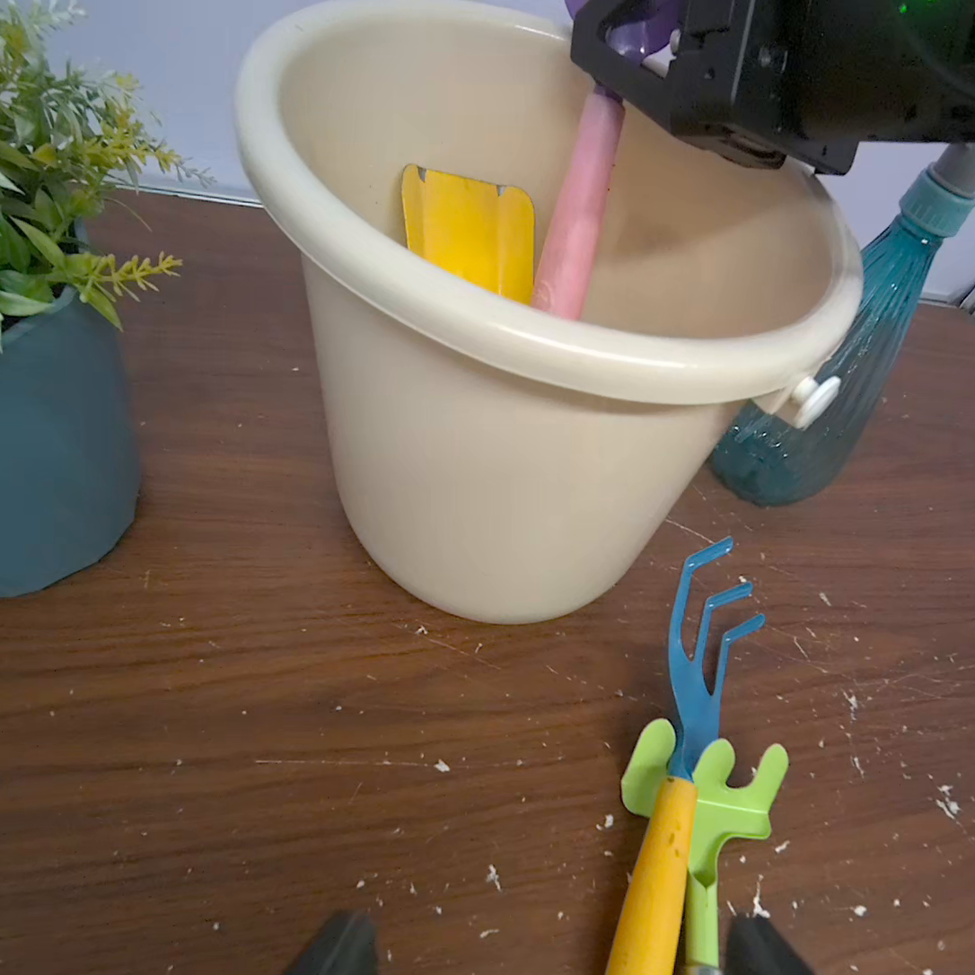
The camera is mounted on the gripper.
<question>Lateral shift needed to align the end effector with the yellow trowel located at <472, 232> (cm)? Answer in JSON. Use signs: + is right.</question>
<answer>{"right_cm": -3.3}</answer>
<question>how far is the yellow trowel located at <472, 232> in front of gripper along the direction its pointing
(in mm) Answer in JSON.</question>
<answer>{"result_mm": 271}</answer>
